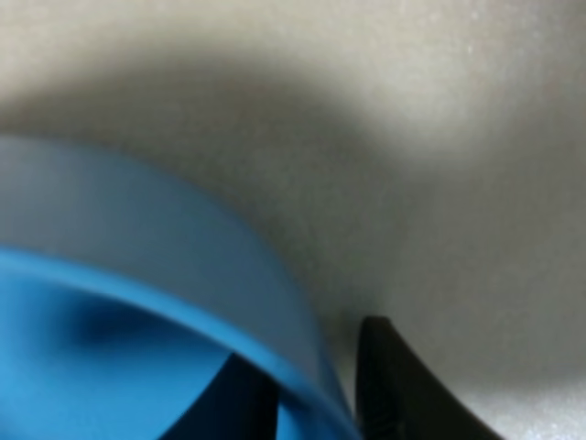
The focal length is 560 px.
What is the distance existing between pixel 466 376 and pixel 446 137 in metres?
0.058

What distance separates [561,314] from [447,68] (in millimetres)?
60

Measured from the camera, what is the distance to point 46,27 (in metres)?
0.095

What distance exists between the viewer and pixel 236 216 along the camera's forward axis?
4.17 inches

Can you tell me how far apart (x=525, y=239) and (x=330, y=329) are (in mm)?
44

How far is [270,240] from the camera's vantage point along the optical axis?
0.371ft

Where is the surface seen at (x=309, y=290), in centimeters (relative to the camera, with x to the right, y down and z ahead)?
(0.4, 1.5, 11.8)

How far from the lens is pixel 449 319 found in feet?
0.395

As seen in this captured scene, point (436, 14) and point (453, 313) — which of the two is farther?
point (453, 313)

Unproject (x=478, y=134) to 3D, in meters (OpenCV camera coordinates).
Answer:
(0.034, -0.015, 0.102)

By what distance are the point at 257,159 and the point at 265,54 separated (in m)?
0.019

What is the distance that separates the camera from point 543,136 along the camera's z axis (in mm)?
101

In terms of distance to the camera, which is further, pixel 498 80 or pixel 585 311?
pixel 585 311

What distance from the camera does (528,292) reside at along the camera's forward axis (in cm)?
11.7

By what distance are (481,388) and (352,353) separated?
0.103 feet

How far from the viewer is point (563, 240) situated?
0.364 ft

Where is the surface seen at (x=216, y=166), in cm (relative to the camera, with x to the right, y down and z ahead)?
(-1.4, -1.0, 10.6)

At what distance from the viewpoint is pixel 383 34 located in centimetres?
9.4

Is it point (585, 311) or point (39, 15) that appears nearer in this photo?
point (39, 15)

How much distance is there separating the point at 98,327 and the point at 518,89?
96 mm

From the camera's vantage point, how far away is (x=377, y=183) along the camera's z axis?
4.19 inches
